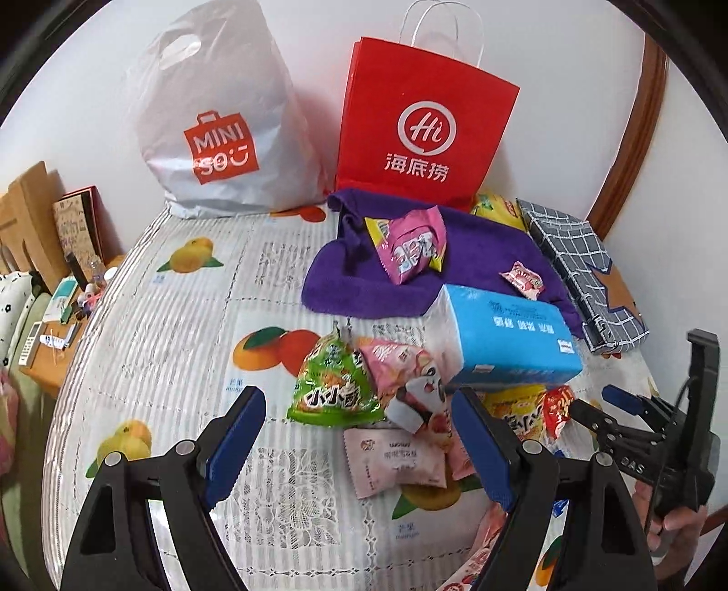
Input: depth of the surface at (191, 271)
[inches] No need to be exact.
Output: 11 inches
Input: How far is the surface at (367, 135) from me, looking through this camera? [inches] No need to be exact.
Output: 13 inches
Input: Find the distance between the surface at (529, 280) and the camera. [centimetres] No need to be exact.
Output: 34 centimetres
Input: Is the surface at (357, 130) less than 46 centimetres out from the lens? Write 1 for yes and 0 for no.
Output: 1
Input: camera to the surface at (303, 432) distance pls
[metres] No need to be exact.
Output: 0.19 metres
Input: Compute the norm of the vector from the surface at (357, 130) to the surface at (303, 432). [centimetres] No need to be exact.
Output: 37 centimetres
